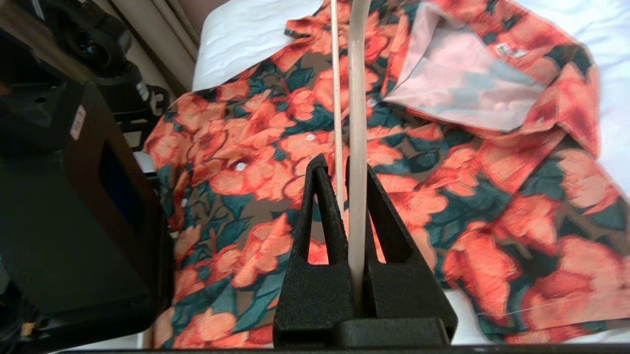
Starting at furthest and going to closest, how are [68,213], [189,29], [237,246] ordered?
[189,29], [237,246], [68,213]

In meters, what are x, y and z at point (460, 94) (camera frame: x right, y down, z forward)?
(0.178, -0.103, 0.393)

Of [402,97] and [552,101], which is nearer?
[552,101]

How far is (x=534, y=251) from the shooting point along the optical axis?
11.09 inches

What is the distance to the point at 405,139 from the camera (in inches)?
15.75

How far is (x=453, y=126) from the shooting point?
37.9 centimetres

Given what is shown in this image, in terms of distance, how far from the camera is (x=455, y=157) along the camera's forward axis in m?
0.353

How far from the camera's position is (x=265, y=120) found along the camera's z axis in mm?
493

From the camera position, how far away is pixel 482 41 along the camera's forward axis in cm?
45.8

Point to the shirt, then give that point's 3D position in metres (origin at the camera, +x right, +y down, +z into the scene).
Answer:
(443, 206), at (0.129, 0.030, 0.325)

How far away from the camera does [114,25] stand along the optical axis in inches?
21.57

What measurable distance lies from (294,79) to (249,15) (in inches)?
13.11

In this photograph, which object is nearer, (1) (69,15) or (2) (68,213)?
(2) (68,213)

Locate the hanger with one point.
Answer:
(359, 99)

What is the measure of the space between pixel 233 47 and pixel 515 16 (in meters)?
0.515

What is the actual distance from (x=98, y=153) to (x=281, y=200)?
0.205 meters

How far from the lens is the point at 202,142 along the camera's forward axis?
52.7cm

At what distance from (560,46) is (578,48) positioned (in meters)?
0.017

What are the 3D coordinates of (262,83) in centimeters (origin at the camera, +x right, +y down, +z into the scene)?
(-9.5, -16.6, 55.8)
